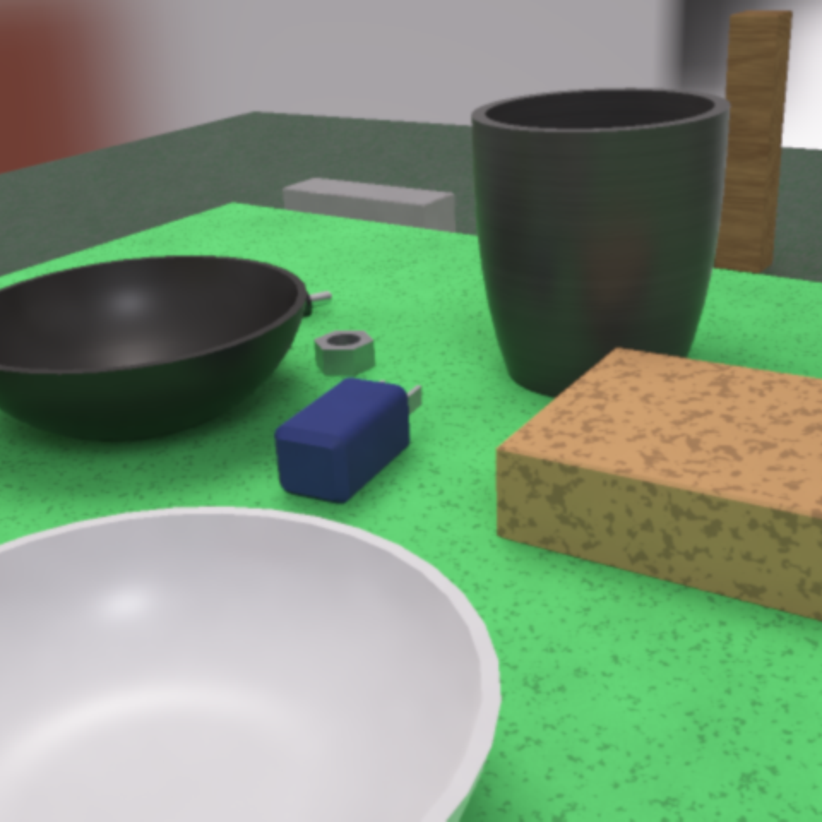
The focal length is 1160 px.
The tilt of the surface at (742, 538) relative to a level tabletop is 90°.
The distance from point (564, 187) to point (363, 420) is 9.1 cm.
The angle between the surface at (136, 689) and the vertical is 63°.
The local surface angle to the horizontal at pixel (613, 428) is 0°.
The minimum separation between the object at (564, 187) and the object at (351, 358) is 4.3 cm.
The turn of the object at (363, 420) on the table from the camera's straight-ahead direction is 27°.
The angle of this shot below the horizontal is 24°.
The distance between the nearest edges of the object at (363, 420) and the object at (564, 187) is 3.8 cm.
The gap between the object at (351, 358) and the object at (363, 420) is 4.0 cm.
